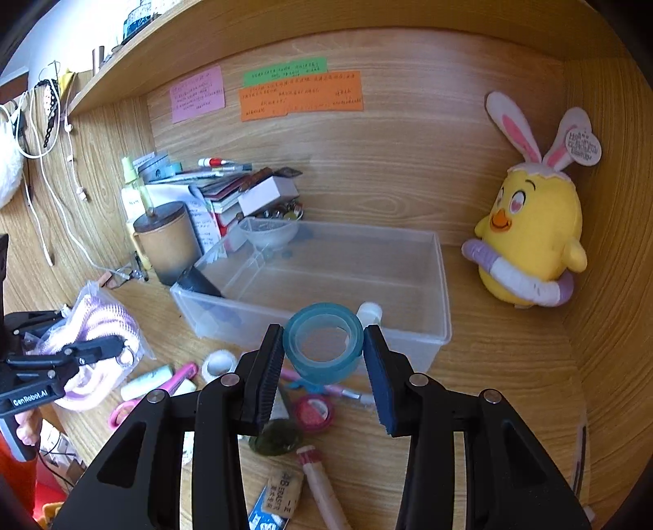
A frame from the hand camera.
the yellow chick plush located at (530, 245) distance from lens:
194 mm.
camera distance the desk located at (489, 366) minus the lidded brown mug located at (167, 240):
-108 mm.
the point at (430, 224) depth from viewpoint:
377 mm.
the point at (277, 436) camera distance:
146 mm.
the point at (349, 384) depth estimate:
215 mm.
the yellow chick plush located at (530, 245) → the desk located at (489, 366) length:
133 mm.
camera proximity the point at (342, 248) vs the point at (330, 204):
The point at (342, 248).
